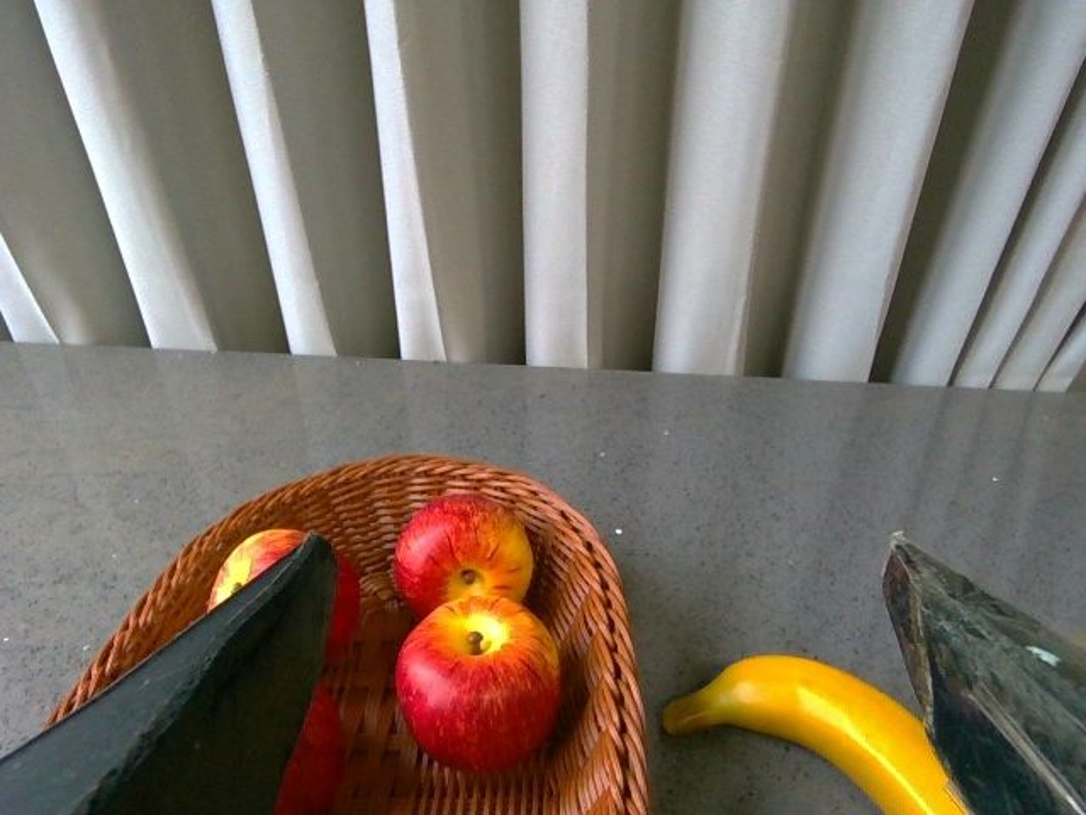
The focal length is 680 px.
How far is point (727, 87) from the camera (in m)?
0.531
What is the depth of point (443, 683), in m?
0.270
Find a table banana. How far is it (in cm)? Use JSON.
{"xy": [801, 700], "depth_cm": 32.7}
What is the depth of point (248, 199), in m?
0.674
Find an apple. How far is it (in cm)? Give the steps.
Position in the image: (477, 666)
Endpoints: (477, 596), (477, 770)
Size in the image = 770 - 596 = 174 px
Physical size ~ 7.1 cm
Distance = focal length * physical size / size in the image = 680 * 7.1 / 174 = 27.7 cm
